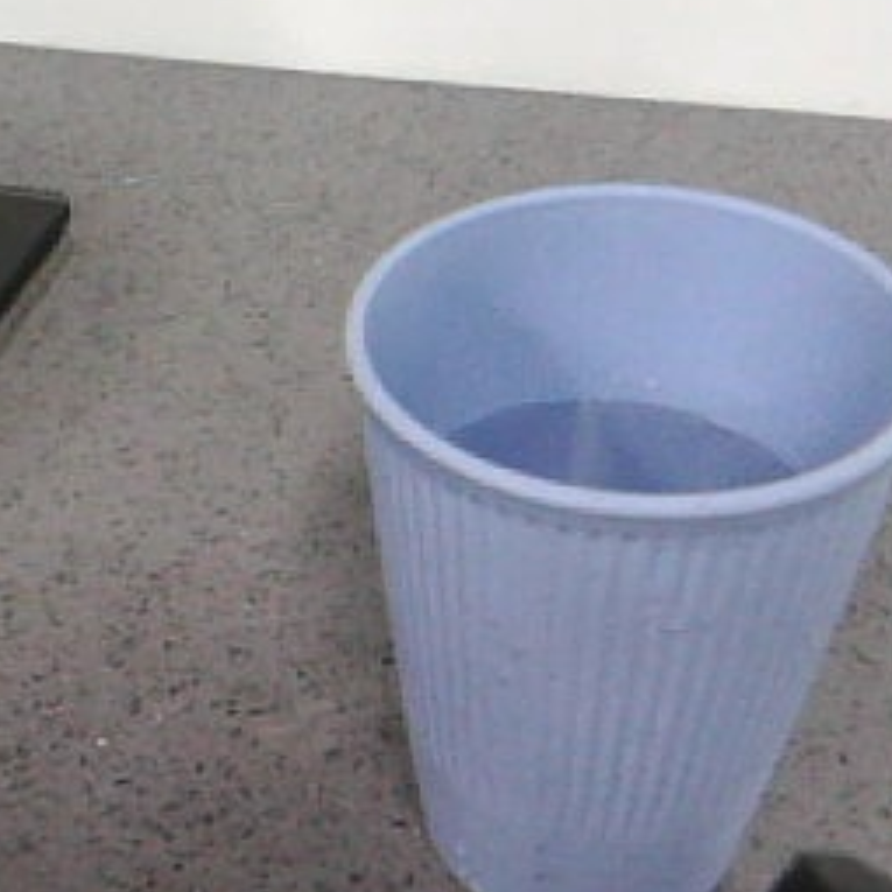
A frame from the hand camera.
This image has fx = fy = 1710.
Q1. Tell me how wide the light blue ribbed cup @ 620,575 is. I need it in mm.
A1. About 72 mm across.

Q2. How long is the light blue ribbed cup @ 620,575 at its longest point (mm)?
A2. It's about 116 mm long.

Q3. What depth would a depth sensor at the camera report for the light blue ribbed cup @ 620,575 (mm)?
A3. Its depth is about 223 mm.

